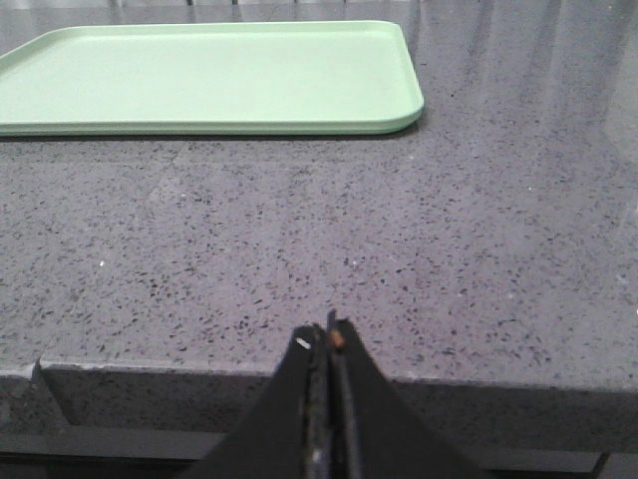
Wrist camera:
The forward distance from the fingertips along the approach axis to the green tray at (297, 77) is 34 centimeters.
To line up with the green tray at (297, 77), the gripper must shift left.
